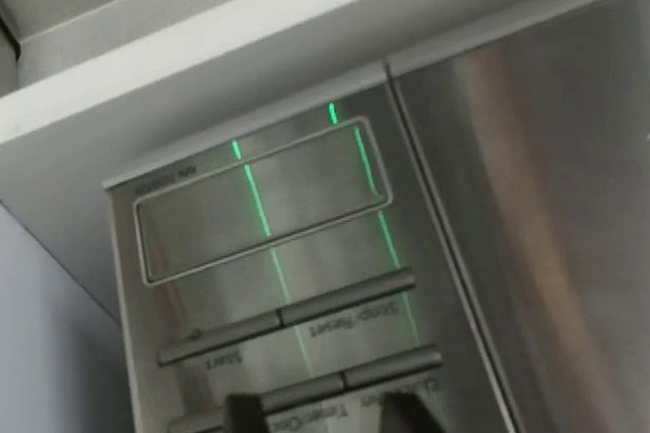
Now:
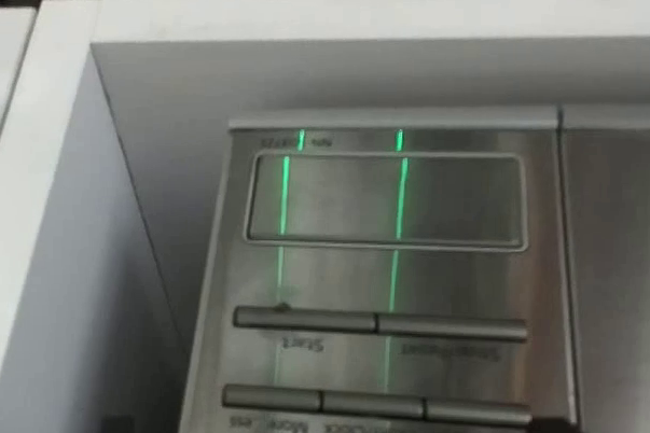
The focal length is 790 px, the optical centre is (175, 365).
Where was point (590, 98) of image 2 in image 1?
[414, 38]
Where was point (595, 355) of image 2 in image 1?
[482, 276]
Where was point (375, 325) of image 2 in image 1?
[280, 321]
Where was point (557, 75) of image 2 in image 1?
[375, 31]
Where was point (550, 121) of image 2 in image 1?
[380, 75]
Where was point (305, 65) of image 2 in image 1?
[151, 107]
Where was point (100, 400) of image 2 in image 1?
out of view
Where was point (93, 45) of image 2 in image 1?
out of view
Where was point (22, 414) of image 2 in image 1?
out of view
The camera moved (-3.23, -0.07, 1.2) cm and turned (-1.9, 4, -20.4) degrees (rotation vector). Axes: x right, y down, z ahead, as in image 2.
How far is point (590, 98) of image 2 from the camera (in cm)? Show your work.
Match in image 1: (414, 38)
Lens distortion: small
Without the rotation = (414, 38) rotated by (1.9, -4, 20.4) degrees = (460, 109)
Disparity in x = 460 − 590 = -130 px
Pixels from centre = 460 − 175 = 285 px
Depth = (focal length × move right − pixels from centre × move ahead) / disparity = (790 × (-3.23) − 285 × 1.2) / (-130) = (-2551.7 − 342) / (-130) = -2893.7 / (-130) = 22.3 cm
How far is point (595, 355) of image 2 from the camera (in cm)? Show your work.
Match in image 1: (482, 276)
Lens distortion: small
Without the rotation = (482, 276) rotated by (1.9, -4, 20.4) degrees = (438, 353)
Disparity in x = 438 − 595 = -157 px
Pixels from centre = 438 − 175 = 263 px
Depth = (focal length × move right − pixels from centre × move ahead) / disparity = (790 × (-3.23) − 263 × 1.2) / (-157) = (-2551.7 − 315.6) / (-157) = -2867.3 / (-157) = 18.3 cm
